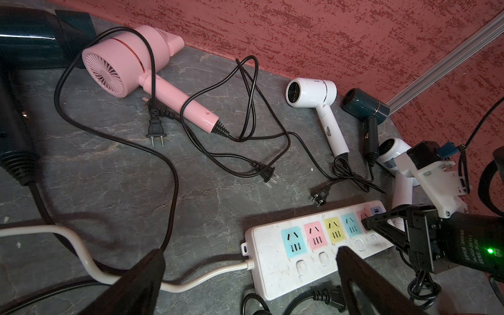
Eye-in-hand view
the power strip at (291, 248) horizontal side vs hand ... right
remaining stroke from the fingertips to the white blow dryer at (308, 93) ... 0.371 meters
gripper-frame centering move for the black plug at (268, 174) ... 0.032 meters right and 0.077 meters down
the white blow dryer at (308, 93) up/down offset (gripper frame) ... 0.024 meters up
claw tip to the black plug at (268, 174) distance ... 0.216 meters
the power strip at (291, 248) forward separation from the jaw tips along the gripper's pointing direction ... 0.101 meters
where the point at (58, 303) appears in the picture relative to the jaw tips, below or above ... below
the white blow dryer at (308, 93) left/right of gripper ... right
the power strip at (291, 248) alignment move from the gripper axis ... 0.057 meters right and 0.128 meters down
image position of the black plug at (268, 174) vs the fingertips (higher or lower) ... higher
